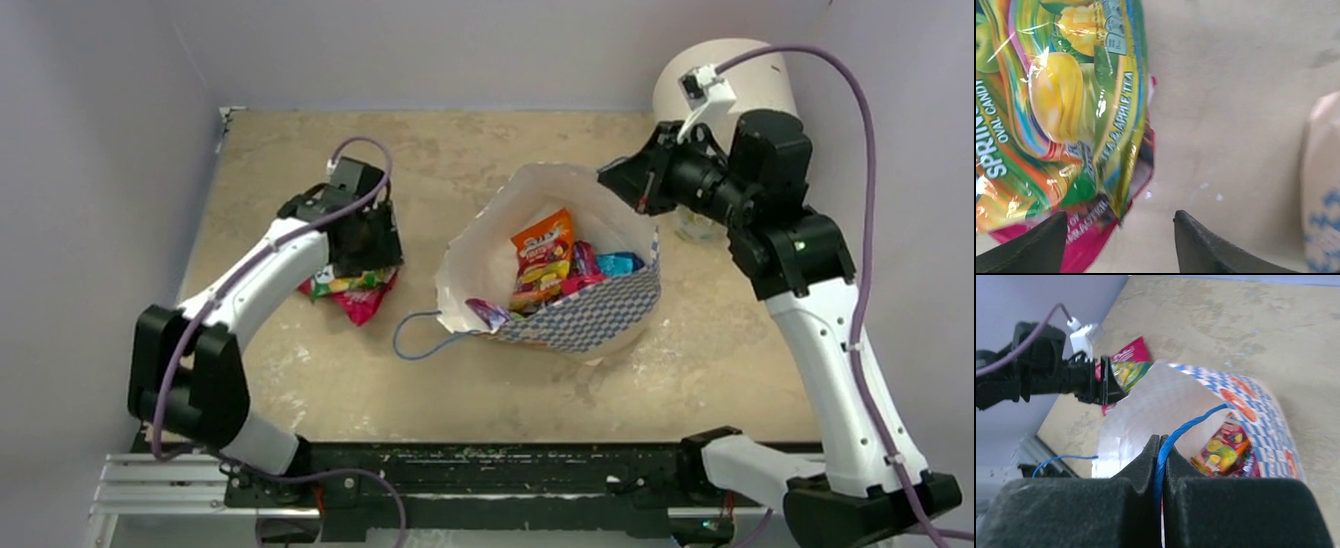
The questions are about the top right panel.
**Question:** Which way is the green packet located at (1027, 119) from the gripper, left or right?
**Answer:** Left.

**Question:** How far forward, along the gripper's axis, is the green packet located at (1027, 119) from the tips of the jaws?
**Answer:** ~3.7 cm.

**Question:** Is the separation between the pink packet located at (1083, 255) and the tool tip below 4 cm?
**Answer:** No.

